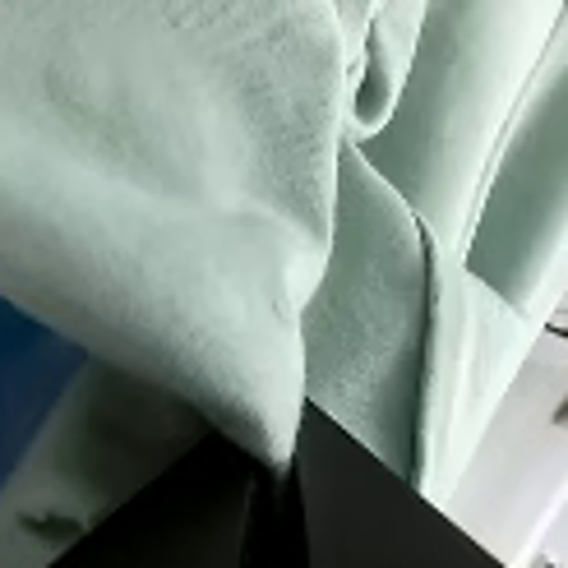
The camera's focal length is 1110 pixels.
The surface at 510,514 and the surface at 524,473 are 2.7 centimeters apart.
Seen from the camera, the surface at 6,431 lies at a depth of 23.0 centimeters.
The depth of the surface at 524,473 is 70.4 centimeters.
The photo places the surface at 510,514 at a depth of 70.1 centimeters.
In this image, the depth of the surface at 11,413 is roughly 23.0 centimeters.
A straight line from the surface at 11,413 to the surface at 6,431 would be 0.4 centimeters long.
